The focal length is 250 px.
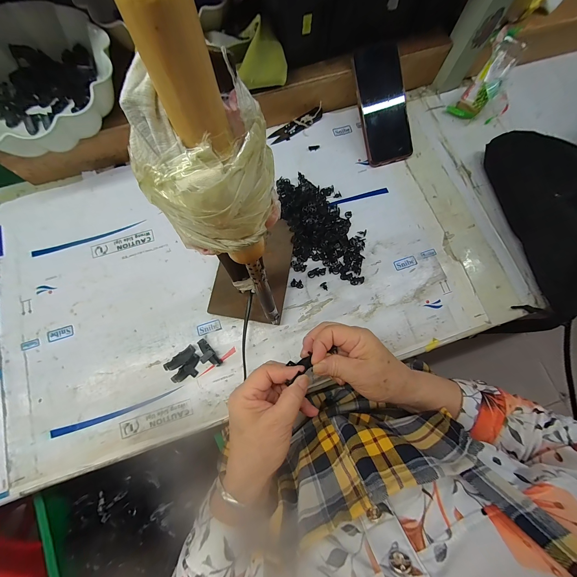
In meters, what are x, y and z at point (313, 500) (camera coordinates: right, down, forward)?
(0.021, 0.180, 0.214)

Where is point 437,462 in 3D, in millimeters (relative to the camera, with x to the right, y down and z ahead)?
(115, 135, 196)

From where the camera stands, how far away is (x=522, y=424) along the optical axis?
0.255m

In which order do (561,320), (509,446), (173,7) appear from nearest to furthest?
(173,7) < (509,446) < (561,320)

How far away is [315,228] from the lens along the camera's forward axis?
365 millimetres

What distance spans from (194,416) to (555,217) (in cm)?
54.9

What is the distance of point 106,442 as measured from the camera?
31.9cm

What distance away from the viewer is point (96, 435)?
0.321 meters

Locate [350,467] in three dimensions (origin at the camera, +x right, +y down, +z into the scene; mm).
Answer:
(54, 157, 222)

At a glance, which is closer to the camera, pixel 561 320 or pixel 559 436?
pixel 559 436

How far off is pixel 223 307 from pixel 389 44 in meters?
0.474

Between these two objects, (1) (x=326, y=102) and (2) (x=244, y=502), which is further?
(1) (x=326, y=102)

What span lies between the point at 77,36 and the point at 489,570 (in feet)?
2.257

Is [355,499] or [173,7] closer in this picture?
[173,7]

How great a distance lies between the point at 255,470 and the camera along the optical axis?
22.4 cm

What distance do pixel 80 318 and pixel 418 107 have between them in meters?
0.654

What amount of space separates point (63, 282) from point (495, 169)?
0.679 meters

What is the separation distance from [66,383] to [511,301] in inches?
24.64

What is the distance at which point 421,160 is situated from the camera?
0.428 meters

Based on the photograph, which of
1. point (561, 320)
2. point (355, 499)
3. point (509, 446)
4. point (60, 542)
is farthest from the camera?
point (60, 542)

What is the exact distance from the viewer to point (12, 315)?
350mm

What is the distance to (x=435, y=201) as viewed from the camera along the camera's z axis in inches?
16.02

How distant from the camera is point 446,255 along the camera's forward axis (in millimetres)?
377
